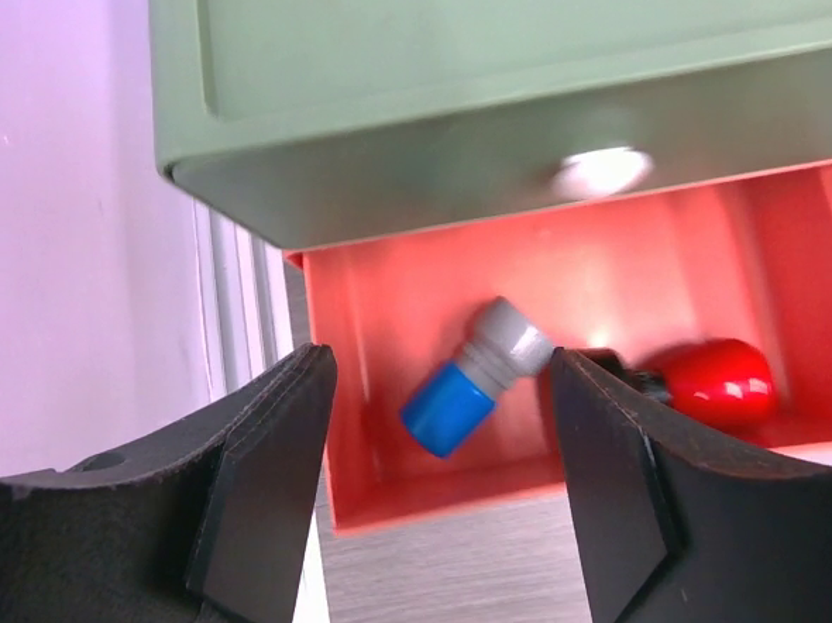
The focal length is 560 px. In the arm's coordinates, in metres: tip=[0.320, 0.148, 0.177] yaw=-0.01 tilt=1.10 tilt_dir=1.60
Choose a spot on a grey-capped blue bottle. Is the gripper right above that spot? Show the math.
Grey-capped blue bottle: pixel (505, 350)
Where the gripper would land: (457, 377)
Gap right in the picture ≈ 0.019 m
Gap up in the picture ≈ 0.010 m
Picture right, in the arm's axes = (cos(yaw), sin(yaw)) = (cos(-0.01), sin(-0.01)) = (1.000, -0.010)
Picture up, in the arm's axes = (-sin(yaw), cos(yaw)) = (0.010, 1.000)
Move = gap right × picture right + gap up × picture up = 0.019 × (1.000, -0.010) + 0.010 × (0.010, 1.000) = (0.019, 0.010) m
Goal = tip + move = (0.320, 0.148) + (0.019, 0.010) = (0.339, 0.158) m
Distance to move = √(0.019² + 0.010²) = 0.021 m
Lined up (within 0.02 m)? 0.021 ≥ 0.02, so no
